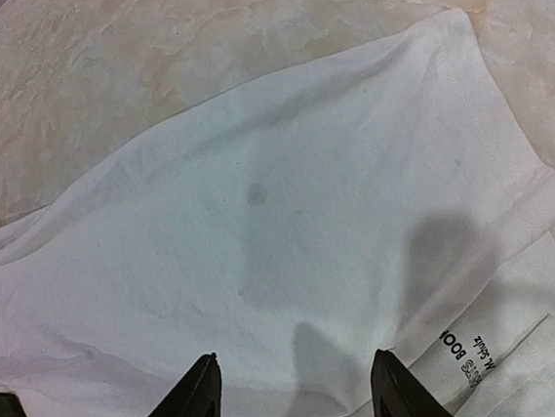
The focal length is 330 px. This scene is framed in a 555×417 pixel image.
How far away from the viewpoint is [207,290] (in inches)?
6.62

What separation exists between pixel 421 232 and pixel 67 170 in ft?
0.742

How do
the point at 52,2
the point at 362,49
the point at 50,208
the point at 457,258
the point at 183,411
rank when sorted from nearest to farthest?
the point at 183,411
the point at 457,258
the point at 362,49
the point at 50,208
the point at 52,2

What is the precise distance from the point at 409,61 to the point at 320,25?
0.055 meters

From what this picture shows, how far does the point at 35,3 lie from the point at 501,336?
1.607 feet

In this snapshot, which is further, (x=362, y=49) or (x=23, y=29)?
(x=23, y=29)

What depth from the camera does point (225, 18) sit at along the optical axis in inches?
7.27

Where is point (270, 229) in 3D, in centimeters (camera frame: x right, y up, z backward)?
(-0.3, -1.0, -16.5)

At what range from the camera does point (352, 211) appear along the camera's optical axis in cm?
15.7

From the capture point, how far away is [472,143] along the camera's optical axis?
146 millimetres

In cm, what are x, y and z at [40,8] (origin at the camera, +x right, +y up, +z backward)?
(-25.2, 20.6, -24.3)

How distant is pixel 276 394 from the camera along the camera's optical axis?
0.155m

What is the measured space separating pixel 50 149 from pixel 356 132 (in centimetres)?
21.7

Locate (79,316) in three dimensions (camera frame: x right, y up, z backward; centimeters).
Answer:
(-13.1, -7.2, -18.6)

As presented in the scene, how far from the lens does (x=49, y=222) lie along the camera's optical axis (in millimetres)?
201

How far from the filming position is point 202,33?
18.7 centimetres

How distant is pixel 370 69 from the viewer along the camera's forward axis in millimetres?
161

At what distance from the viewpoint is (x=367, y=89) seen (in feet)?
0.527

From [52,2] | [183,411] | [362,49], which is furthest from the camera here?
[52,2]

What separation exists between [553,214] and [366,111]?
0.380 ft

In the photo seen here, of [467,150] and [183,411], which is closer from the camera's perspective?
[183,411]

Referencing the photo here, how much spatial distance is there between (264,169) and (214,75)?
0.066m

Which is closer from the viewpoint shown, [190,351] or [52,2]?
[190,351]
